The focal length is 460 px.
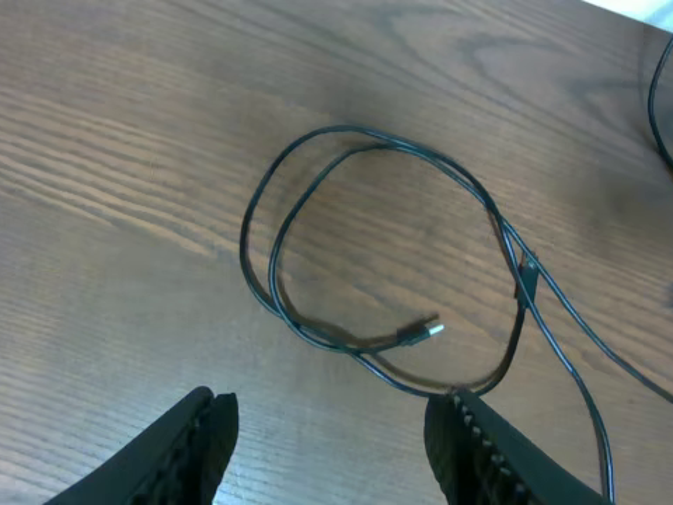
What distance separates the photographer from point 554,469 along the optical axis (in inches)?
2.48

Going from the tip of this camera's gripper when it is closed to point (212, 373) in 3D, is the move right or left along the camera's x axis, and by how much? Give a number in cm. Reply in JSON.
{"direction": "left", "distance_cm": 8.6}

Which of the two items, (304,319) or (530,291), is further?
(530,291)

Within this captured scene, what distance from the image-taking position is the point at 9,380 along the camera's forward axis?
0.989 ft

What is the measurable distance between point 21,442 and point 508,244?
383mm

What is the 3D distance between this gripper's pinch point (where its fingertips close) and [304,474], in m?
0.25

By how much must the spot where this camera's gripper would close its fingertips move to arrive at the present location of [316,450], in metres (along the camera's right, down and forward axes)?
(-0.013, 0.107, 0.226)

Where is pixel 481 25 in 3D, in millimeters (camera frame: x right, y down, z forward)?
(135, -211, 424)

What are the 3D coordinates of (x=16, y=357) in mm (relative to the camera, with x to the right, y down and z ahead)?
(-218, 71, 305)

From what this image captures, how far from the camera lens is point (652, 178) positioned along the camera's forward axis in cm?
41.6

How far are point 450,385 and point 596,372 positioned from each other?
12.5 centimetres

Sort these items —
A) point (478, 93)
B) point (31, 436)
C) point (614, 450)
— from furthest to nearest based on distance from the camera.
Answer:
1. point (478, 93)
2. point (614, 450)
3. point (31, 436)

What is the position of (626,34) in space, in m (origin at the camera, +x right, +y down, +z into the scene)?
(0.287, -0.216, 0.448)

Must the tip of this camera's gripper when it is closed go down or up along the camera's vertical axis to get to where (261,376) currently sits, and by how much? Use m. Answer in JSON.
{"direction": "down", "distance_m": 0.055}

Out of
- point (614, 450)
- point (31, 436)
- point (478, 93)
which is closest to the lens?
point (31, 436)

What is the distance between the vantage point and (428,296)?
0.36m

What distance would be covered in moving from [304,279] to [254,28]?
0.724ft

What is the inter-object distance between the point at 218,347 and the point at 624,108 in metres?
0.42

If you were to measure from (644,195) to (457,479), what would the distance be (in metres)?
0.42

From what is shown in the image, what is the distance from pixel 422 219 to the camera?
1.219 feet

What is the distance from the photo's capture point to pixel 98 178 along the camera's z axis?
13.34 inches

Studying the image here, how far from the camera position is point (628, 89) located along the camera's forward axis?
0.43 m

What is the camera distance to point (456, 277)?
36.5 centimetres

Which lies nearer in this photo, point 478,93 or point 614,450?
point 614,450

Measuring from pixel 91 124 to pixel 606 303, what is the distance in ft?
1.44

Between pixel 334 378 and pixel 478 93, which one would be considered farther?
pixel 478 93

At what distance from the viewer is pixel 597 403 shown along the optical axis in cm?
36.0
